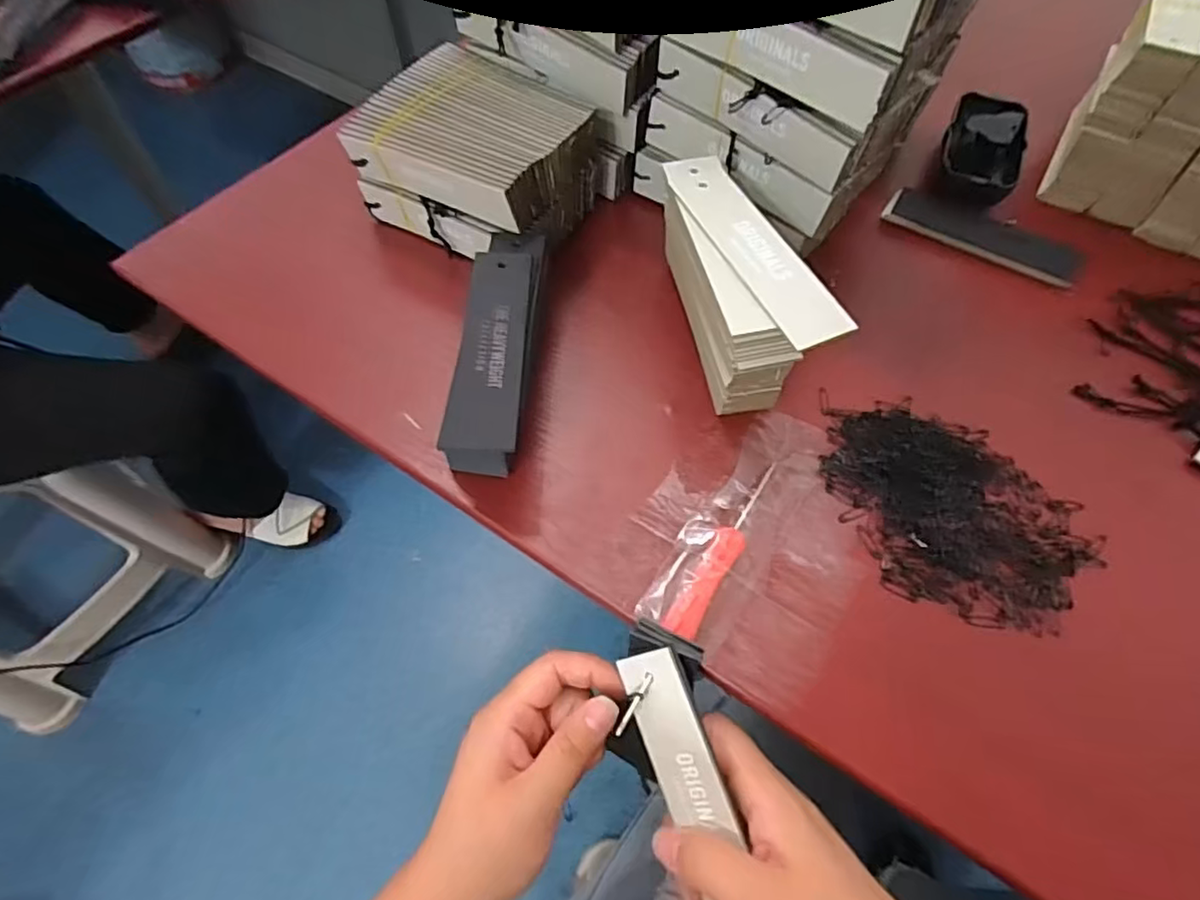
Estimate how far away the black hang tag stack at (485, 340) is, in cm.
34.5
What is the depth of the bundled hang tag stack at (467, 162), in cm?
40.1
